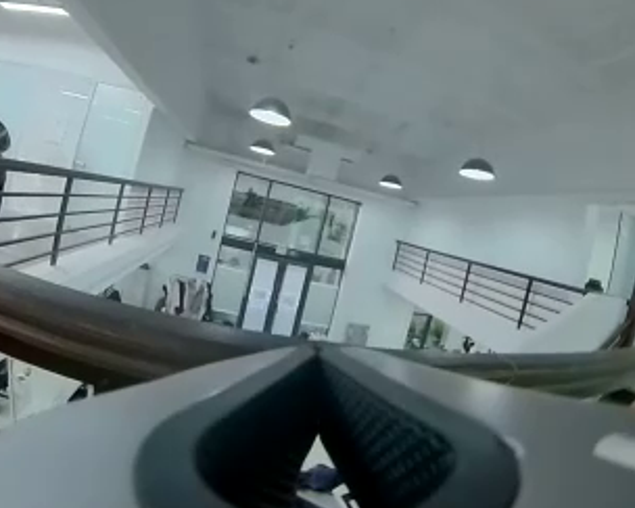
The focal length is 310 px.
I need to know if the point at [529, 145] is closer than 2 m to the camera. (yes/no)
Answer:
no
Report the point-to-point distance between the point at [153, 295] and the point at [529, 145]. Use meters. Roughly is fine.
Answer:
8.1 m
Please report the distance between the lens and the point at [287, 322]. Use meters. Roughly is fine.
Answer:
8.3 m
For this image, determine the depth of the point at [180, 274]. Use meters. Roughly is fine.
Answer:
7.1 m
Does the point at [253, 312] lie farther from the camera than the point at [454, 141]? (yes/no)
Answer:
yes
Is the point at [153, 295] further back in the scene than the point at [404, 55]? (yes/no)
Answer:
yes
